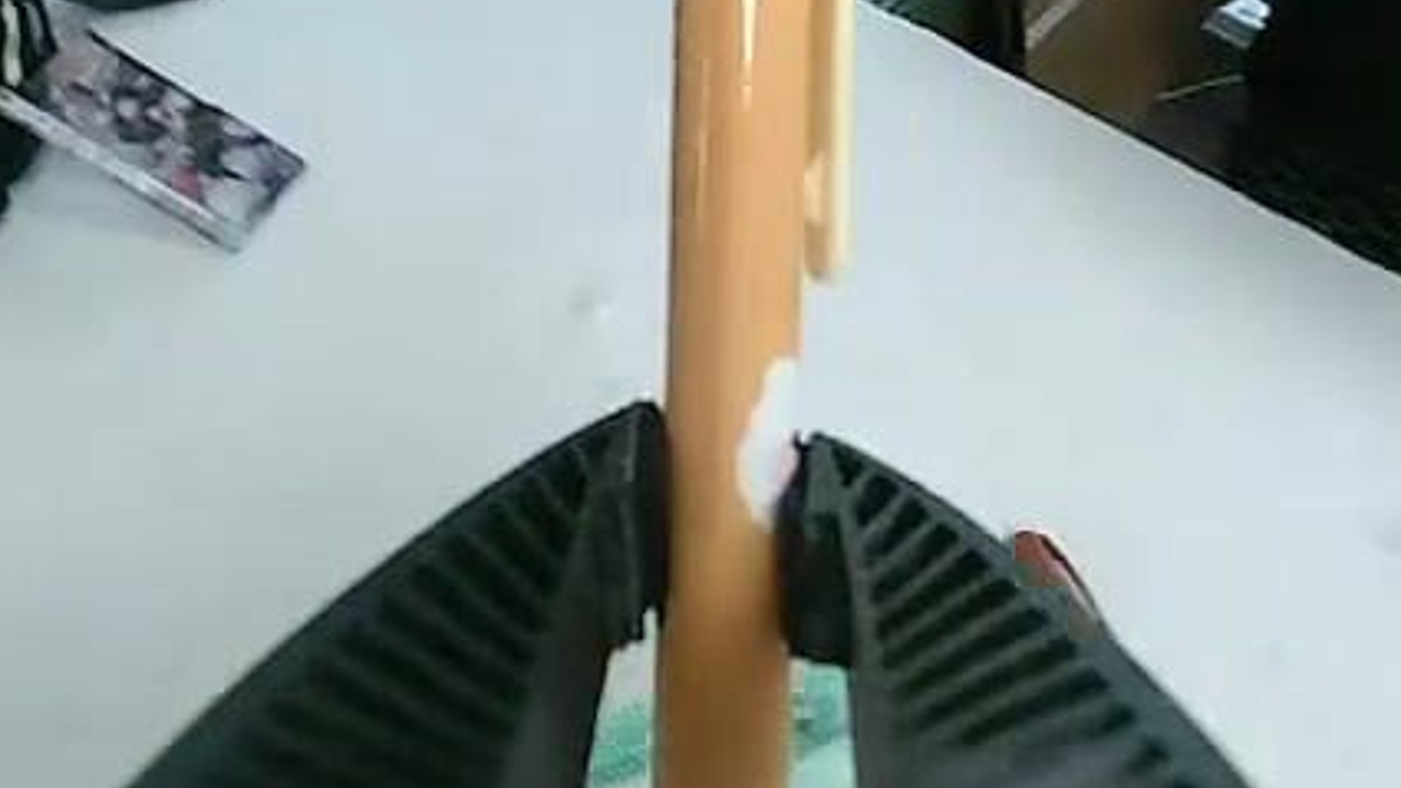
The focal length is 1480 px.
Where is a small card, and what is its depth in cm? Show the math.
Pixel: (97, 103)
Endpoints: (36, 69), (269, 206)
Span in the image = sqrt((269 - 36)^2 + (206 - 69)^2) = 270 px
Real span ≈ 11.0 cm
Depth = focal length * real span / span in the image = 1480 * 11.0 / 270 = 60.3 cm
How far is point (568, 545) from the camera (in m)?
0.112
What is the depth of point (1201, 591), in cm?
45.9
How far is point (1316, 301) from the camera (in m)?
0.539
